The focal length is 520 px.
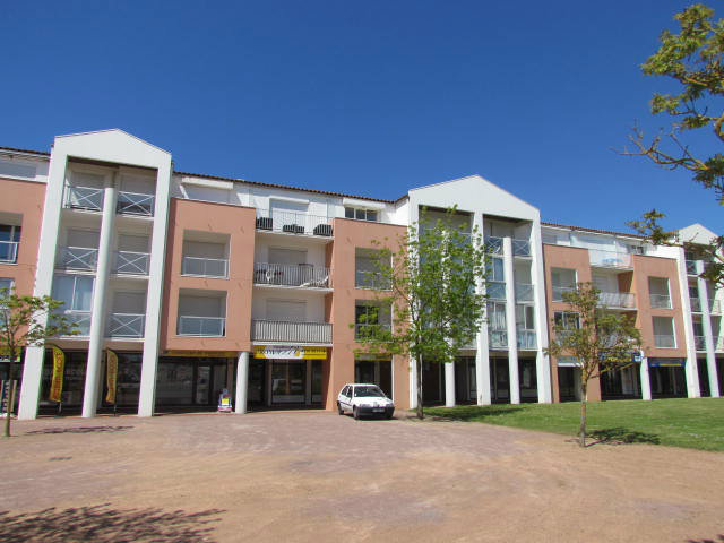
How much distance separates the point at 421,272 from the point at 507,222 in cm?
1200

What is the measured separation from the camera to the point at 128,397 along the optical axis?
2511 cm

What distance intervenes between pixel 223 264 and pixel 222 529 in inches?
772

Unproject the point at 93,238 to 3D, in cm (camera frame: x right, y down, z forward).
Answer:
(-1243, -154, 2389)

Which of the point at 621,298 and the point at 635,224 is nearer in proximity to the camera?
the point at 635,224

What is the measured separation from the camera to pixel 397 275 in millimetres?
24062

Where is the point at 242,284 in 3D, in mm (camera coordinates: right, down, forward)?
(-5685, 620, 24594)

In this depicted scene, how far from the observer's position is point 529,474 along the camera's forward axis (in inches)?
405

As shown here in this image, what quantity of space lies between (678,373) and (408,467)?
116 feet

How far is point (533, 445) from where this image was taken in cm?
1424

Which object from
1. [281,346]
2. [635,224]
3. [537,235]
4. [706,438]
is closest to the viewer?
[635,224]

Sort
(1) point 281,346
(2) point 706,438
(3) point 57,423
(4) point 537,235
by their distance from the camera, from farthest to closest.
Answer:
(4) point 537,235
(1) point 281,346
(3) point 57,423
(2) point 706,438

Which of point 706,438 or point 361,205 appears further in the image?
point 361,205

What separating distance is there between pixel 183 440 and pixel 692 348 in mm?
33430

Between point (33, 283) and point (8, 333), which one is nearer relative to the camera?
point (8, 333)

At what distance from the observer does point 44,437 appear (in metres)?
15.5

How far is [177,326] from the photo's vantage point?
2333 centimetres

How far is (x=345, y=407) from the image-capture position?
22625mm

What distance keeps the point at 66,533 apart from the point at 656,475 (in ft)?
33.7

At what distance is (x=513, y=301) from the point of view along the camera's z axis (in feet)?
98.0

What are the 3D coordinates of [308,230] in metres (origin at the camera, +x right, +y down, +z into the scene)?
(-2.85, -2.19, 27.36)

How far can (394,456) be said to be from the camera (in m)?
12.4

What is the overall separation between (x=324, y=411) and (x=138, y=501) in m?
17.4
